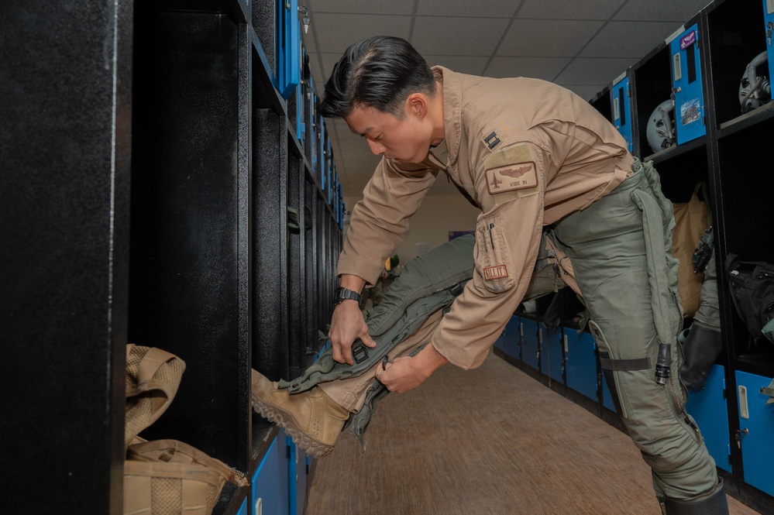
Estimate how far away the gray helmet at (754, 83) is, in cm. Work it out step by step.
Edges: (766, 51), (742, 112)
True span ~ 23.5 cm
Span in pixels = sqrt((766 - 742)**2 + (112 - 51)**2) = 66 px
Focal length ~ 460 px
Distance from the camera = focal length * true span / span in pixels = 460 * 23.5 / 66 = 163.8 cm
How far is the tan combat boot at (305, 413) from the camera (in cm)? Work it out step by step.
Edges: (251, 371), (337, 439)
True span ~ 25.0 cm
Span in pixels = sqrt((337 - 251)**2 + (439 - 371)**2) = 110 px
Distance from the camera = focal length * true span / span in pixels = 460 * 25.0 / 110 = 104.5 cm
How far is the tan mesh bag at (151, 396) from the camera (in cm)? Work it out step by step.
Edges: (128, 344), (125, 449)
True span ~ 11.2 cm
Span in pixels = sqrt((128 - 125)**2 + (449 - 344)**2) = 105 px
Distance from the camera = focal length * true span / span in pixels = 460 * 11.2 / 105 = 49.1 cm
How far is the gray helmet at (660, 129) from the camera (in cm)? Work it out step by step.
Edges: (660, 103), (661, 150)
True span ~ 22.2 cm
Span in pixels = sqrt((661 - 660)**2 + (150 - 103)**2) = 47 px
Distance from the camera = focal length * true span / span in pixels = 460 * 22.2 / 47 = 217.3 cm
